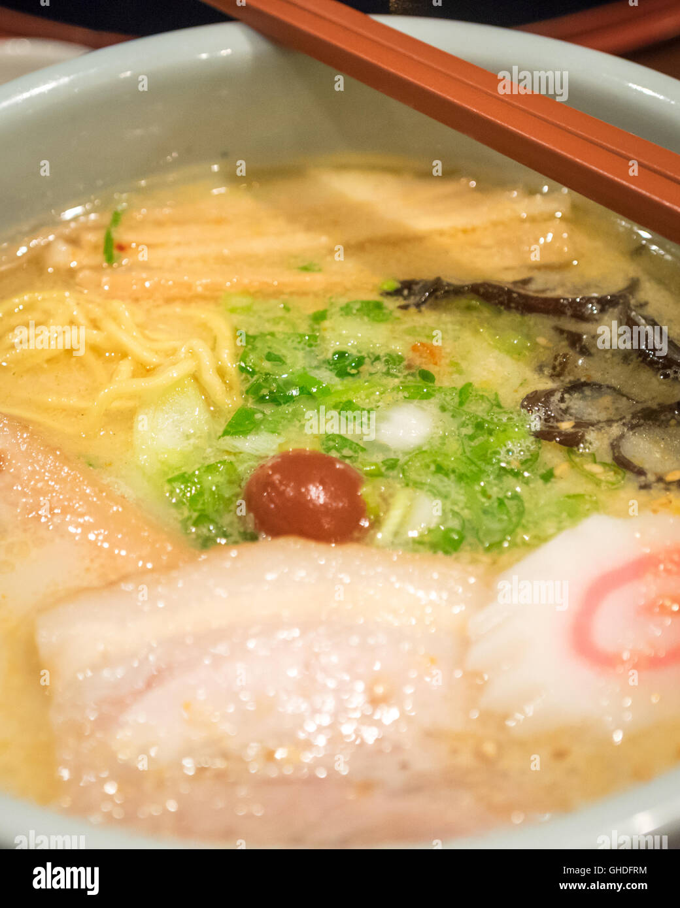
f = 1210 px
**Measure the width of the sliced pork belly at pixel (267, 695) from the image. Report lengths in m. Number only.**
0.06

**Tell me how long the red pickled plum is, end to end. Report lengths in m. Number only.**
0.02

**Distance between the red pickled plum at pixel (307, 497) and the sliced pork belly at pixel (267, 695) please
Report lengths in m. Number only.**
0.03

